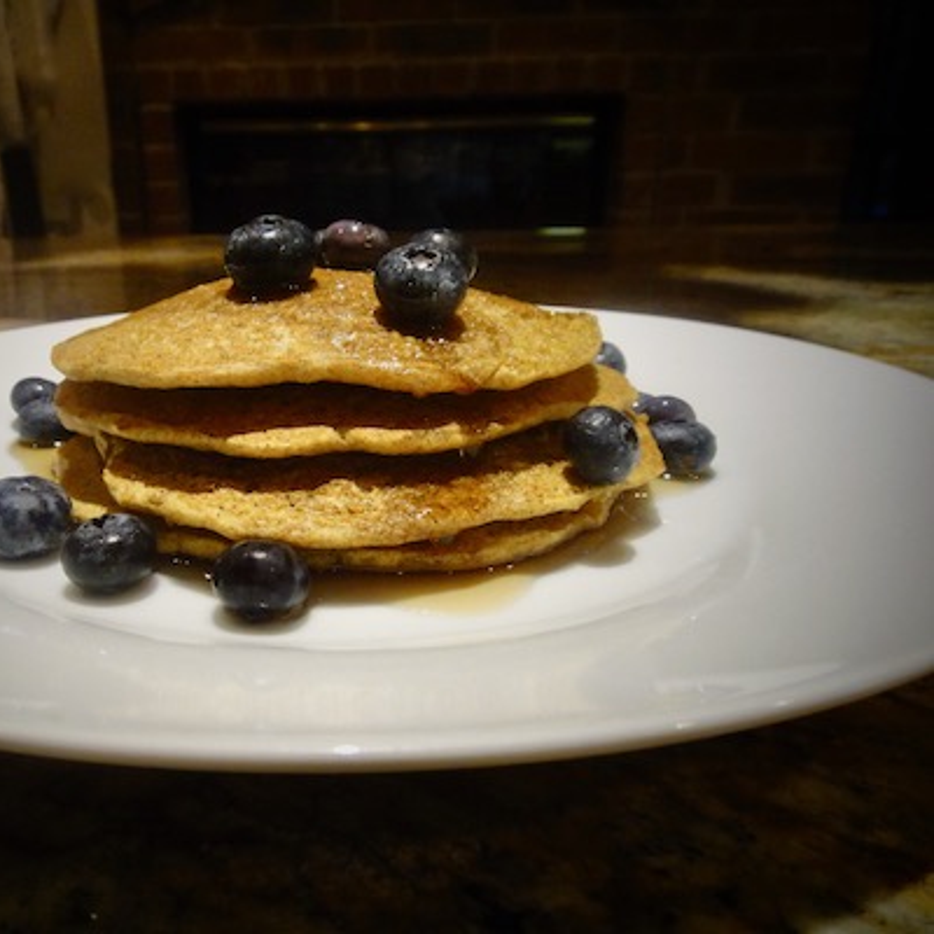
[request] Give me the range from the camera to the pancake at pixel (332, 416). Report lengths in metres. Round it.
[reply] The camera is 0.28 metres from the pancake at pixel (332, 416).
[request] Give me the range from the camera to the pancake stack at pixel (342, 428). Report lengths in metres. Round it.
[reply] The camera is 0.28 metres from the pancake stack at pixel (342, 428).
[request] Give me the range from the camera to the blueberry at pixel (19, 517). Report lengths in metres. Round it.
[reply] The camera is 0.27 metres from the blueberry at pixel (19, 517).
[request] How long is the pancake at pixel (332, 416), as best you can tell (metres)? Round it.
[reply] Best guess, 0.10 metres.
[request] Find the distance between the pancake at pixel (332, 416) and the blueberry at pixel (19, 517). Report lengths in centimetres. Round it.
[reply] It comes to 6 centimetres.
